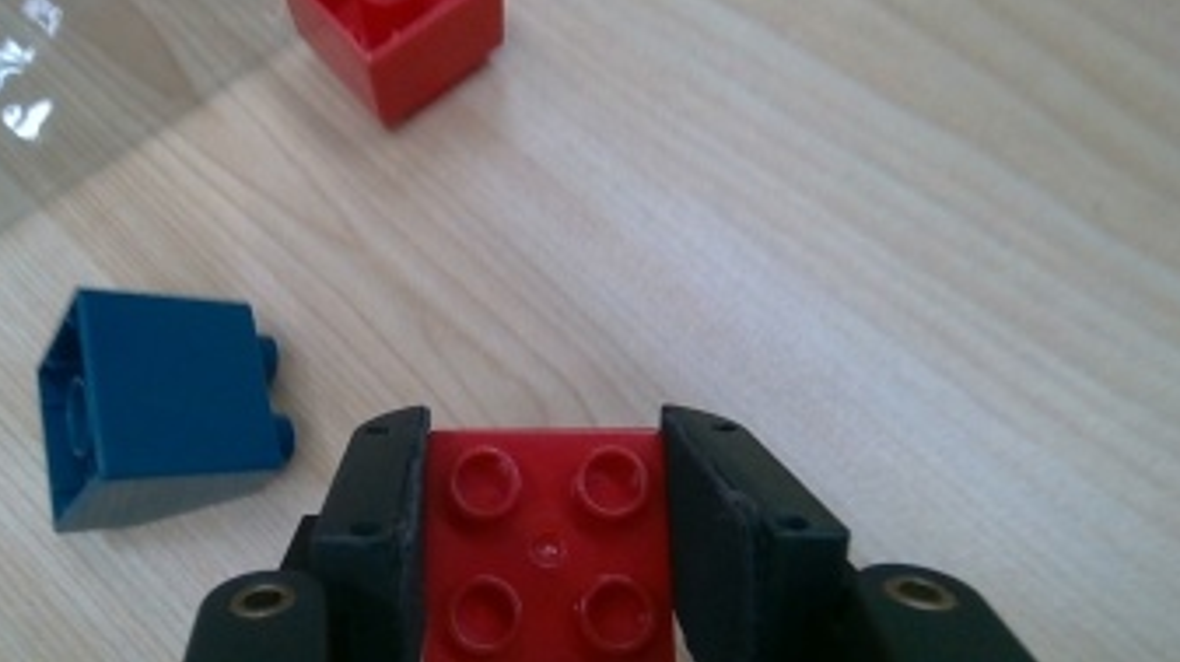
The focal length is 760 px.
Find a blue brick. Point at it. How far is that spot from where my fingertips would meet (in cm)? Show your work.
Where the fingertips would meet: at (538, 458), depth ≈ 11.2 cm
Blue brick: at (155, 411), depth ≈ 11.7 cm
Forward = object depth − fingertip depth = 11.7 − 11.2 = 0.5 cm
Right of the fingertips ≈ -5.9 cm
Down from the fingertips ≈ -0.7 cm
Straight-line distance = √(forward² + right² + down²) = √(0.5² + (-5.9)² + (-0.7)²) = 6.0 cm
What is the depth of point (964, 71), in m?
0.16
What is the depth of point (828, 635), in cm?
7.3
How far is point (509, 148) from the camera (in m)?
0.16
